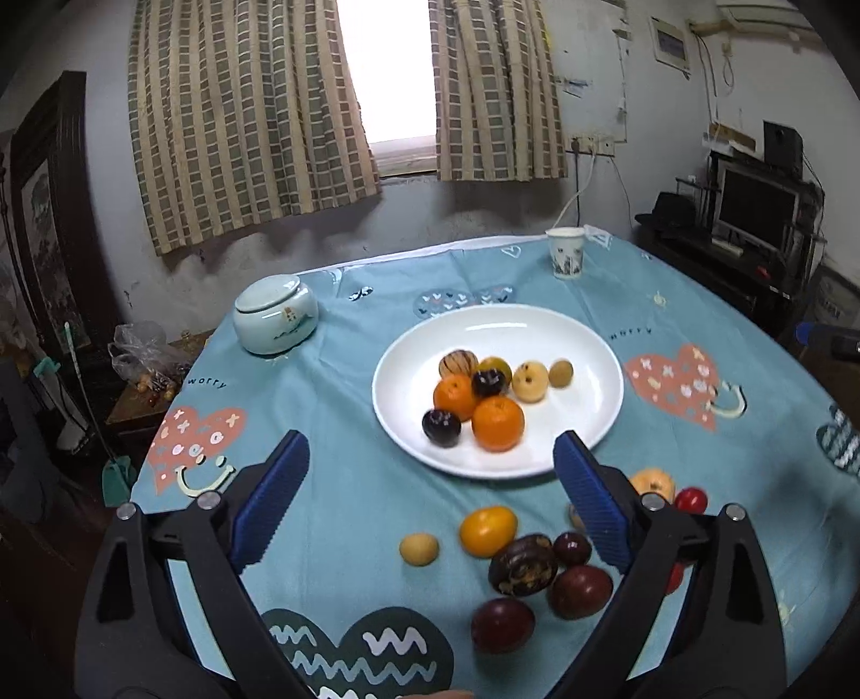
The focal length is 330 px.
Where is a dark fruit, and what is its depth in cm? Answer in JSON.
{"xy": [440, 426], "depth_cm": 27.4}
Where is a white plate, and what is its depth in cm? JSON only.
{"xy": [515, 333], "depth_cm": 40.8}
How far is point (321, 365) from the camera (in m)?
0.403
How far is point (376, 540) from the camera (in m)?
0.219
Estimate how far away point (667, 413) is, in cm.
27.6
